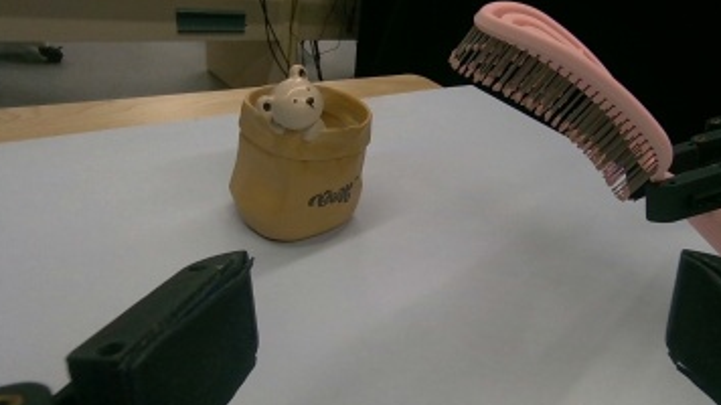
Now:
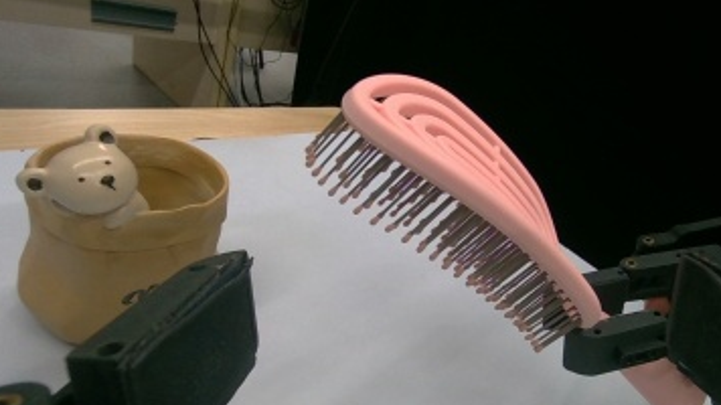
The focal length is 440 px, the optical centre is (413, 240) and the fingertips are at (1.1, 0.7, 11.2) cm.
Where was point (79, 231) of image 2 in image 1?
[286, 145]
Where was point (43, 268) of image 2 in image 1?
[256, 179]
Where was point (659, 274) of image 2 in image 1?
out of view
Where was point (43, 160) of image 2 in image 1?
[266, 92]
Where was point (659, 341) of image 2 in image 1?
out of view
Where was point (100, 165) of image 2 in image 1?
[304, 91]
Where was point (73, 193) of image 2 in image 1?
[289, 112]
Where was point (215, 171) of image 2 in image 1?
[358, 106]
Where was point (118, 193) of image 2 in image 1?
[315, 112]
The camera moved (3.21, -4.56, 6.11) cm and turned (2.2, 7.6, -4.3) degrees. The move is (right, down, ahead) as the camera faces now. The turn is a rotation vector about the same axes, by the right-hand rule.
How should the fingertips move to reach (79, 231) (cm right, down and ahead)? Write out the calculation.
Same point in image 1: (286, 145)
Lens distortion: small
Corrected for the turn = (286, 145) rotated by (-2.2, -7.6, 4.3) degrees = (229, 147)
Parallax in x = 229 - 79 = 150 px
Pixels from centre = 229 - 413 = -184 px
Depth = (focal length * move right - pixels from centre * move ahead) / parallax = (440 * 3.21 - (-184) * 6.11) / 150 = (1412.4 - (-1124.24)) / 150 = 2536.64 / 150 = 16.9 cm
Right of the camera ≈ -13.0 cm
Down from the camera ≈ -0.3 cm
From the fingertips = (right, down, depth) - fingertips = (-13.0, -0.3, 16.9) - (1.1, 0.7, 11.2) = (-14.1, -1.0, 5.7) cm
Between the fingers? no
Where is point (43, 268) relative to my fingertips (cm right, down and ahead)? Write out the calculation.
Same point in image 1: (256, 179)
Lens distortion: small
Corrected for the turn = (256, 179) rotated by (-2.2, -7.6, 4.3) degrees = (192, 179)
Parallax in x = 192 - 43 = 149 px
Pixels from centre = 192 - 413 = -221 px
Depth = (focal length * move right - pixels from centre * move ahead) / parallax = (440 * 3.21 - (-221) * 6.11) / 149 = (1412.4 - (-1350.31)) / 149 = 2762.71 / 149 = 18.5 cm
Right of the camera ≈ -15.8 cm
Down from the camera ≈ 1.2 cm
From the fingertips = (right, down, depth) - fingertips = (-15.8, 1.2, 18.5) - (1.1, 0.7, 11.2) = (-16.9, 0.5, 7.3) cm
Between the fingers? no
